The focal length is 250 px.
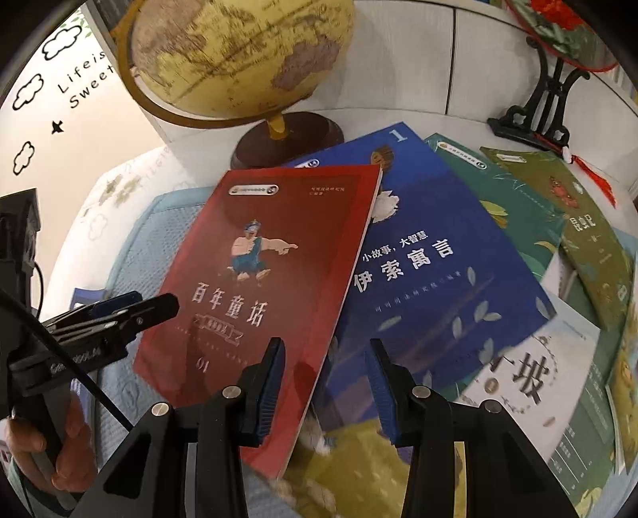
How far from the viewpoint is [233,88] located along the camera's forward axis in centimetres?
11.5

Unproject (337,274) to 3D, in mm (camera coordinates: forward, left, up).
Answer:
(146, -10, 4)

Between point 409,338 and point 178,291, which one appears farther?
point 178,291

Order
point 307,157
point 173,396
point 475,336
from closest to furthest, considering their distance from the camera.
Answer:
point 475,336
point 173,396
point 307,157

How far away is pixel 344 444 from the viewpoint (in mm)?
117

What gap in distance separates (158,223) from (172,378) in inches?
7.07

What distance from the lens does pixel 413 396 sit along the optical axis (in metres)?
0.072

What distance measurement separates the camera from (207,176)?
26.4cm

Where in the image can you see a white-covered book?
(530, 371)

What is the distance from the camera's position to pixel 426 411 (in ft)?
0.211

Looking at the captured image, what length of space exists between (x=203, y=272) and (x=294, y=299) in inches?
3.35

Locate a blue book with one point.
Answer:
[423, 263]

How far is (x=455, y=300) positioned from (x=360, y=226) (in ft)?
0.246

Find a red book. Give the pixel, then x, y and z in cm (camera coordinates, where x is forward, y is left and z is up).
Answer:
(259, 287), at (15.9, 4.1, -0.4)

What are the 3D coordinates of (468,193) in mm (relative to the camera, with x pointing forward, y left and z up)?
(156, -113, 67)

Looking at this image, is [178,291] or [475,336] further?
[178,291]

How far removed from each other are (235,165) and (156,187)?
0.528 ft

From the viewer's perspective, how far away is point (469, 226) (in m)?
0.144

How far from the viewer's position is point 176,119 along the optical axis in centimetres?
16.2

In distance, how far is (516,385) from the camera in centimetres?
10.3
